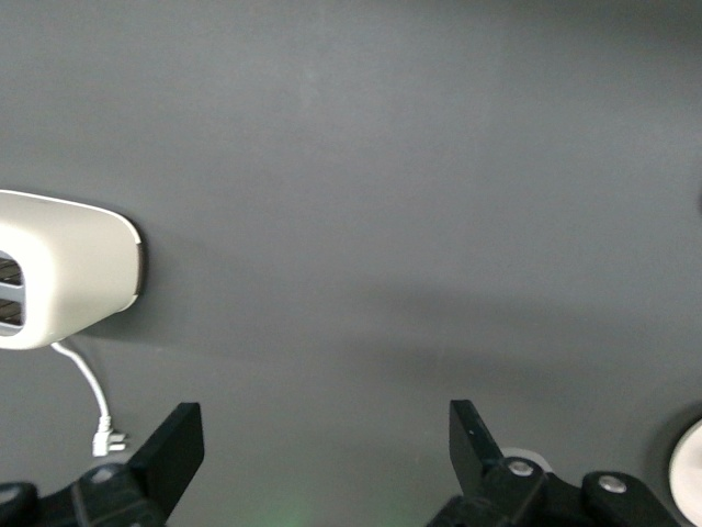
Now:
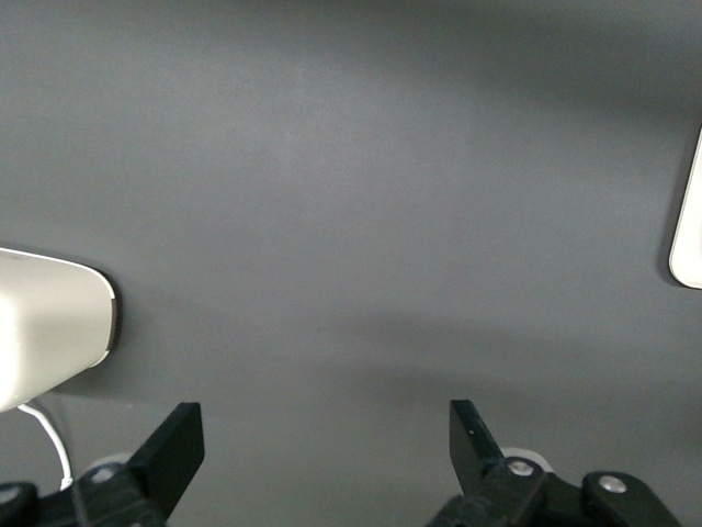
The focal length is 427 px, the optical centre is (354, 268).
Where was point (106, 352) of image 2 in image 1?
[134, 297]
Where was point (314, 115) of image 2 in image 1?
[335, 49]
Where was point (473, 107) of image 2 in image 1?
[505, 34]
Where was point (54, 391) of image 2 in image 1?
[85, 332]
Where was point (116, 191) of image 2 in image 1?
[137, 134]
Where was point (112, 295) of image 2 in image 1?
[137, 240]
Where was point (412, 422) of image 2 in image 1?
[437, 366]
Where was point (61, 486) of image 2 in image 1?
[100, 424]
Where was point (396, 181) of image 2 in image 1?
[422, 118]
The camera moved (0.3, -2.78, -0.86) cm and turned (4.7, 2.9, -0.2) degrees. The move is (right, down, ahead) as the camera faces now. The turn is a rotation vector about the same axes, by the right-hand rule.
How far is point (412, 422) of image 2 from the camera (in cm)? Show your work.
In image 1: (437, 366)
Lens distortion: small
Without the rotation = (437, 366) rotated by (-4.7, -2.9, 0.2) degrees = (416, 403)
Shift in y = 403 − 422 = -19 px
Pixels from centre = 403 − 268 = 135 px
Depth = (focal length × move down − pixels from centre × move ahead) / shift = (427 × (-2.78) − 135 × (-0.86)) / (-19) = (-1187.06 − (-116.1)) / (-19) = -1070.96 / (-19) = 56.4 cm
